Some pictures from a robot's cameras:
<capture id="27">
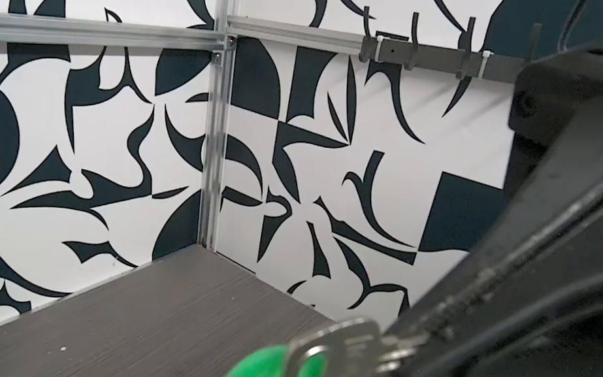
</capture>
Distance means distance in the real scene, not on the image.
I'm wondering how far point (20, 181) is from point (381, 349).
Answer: 71cm
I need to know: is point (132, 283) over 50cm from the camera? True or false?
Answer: True
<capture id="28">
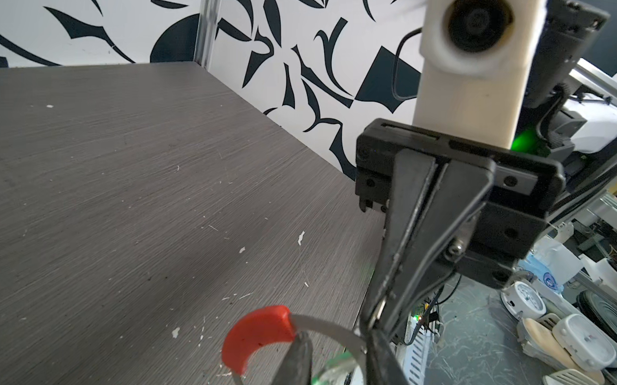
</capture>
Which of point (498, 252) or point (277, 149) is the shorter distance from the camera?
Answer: Point (498, 252)
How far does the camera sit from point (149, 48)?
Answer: 72cm
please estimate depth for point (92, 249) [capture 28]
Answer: 35cm
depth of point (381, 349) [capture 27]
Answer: 8cm
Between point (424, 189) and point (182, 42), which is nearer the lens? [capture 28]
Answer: Point (424, 189)
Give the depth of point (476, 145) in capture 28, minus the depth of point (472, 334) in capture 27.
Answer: 4cm
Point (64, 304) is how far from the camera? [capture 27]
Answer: 69cm
